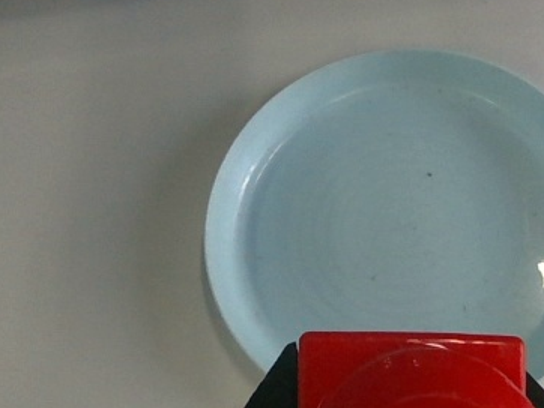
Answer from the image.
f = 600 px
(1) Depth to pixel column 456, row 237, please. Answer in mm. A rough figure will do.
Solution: 274 mm
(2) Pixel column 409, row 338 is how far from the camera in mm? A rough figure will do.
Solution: 76 mm
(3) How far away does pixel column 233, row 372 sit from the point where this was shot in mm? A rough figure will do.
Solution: 270 mm
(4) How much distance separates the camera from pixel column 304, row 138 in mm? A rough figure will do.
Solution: 312 mm
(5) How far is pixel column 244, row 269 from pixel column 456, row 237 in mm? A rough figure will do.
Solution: 100 mm
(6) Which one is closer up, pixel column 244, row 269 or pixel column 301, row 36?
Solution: pixel column 244, row 269
